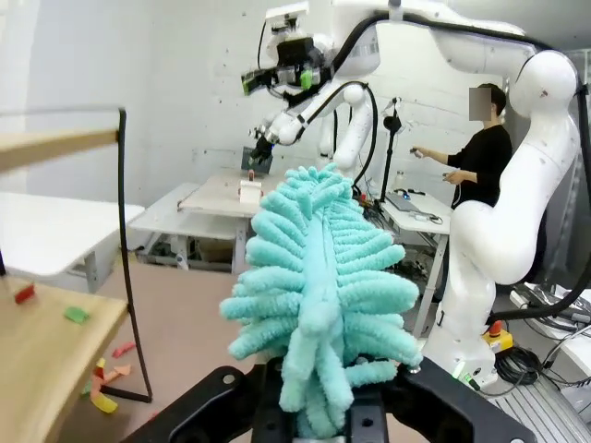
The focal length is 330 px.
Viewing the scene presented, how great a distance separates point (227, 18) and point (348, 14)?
2725mm

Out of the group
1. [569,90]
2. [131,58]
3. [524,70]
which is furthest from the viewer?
[131,58]

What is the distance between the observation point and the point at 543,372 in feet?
2.163

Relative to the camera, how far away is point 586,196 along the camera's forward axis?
227.4 cm

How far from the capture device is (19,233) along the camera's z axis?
776 millimetres

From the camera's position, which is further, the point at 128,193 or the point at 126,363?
the point at 128,193

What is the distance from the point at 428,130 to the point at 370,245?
10.928 feet

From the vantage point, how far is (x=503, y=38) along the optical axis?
45.5cm

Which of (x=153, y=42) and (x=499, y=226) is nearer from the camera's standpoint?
(x=499, y=226)

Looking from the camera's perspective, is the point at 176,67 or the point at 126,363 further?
the point at 176,67

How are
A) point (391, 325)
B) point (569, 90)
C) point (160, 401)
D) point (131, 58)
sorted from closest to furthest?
point (391, 325) < point (160, 401) < point (569, 90) < point (131, 58)

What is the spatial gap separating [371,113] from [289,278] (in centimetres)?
157.1

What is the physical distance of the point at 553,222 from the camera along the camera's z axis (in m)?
2.709

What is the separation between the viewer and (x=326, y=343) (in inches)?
3.48

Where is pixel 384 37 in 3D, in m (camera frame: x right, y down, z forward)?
(0.825, -1.797, 2.753)

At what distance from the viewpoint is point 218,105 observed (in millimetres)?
2948

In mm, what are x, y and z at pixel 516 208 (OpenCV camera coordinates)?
(382, -33, 497)

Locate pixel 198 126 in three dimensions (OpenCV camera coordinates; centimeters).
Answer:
(-94.3, -94.7, 298.8)

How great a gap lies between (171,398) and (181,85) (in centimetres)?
305.4

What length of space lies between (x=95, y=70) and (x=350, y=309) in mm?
2388

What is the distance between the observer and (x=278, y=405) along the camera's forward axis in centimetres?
8.7

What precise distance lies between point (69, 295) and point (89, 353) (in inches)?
4.22

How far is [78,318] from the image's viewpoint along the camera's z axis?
27.6 centimetres
